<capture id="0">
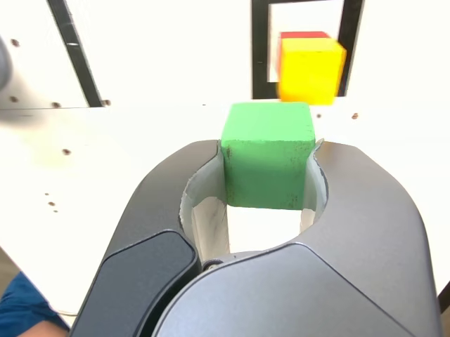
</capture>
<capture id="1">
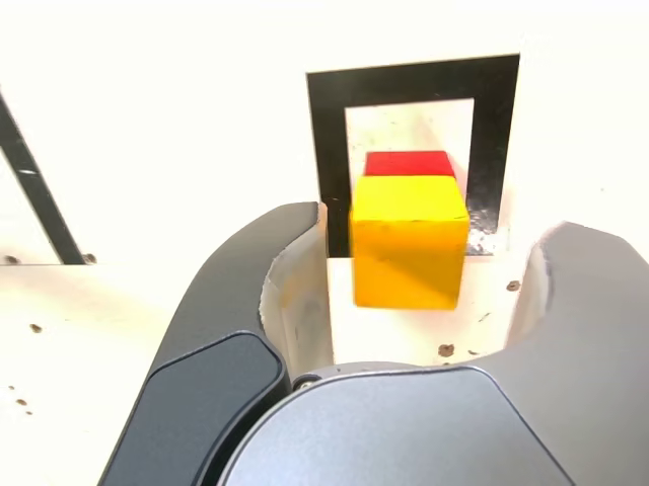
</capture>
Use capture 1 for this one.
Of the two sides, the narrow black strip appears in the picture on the left.
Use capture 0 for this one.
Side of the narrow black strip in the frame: left.
